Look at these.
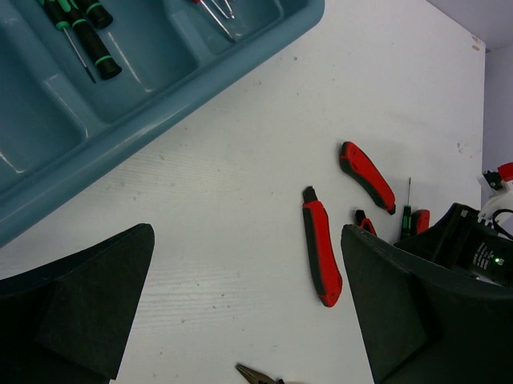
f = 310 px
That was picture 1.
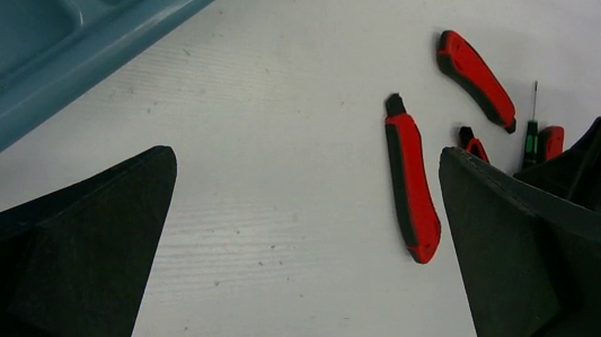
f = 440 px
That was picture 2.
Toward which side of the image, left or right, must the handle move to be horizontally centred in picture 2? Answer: left
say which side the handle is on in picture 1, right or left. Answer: right
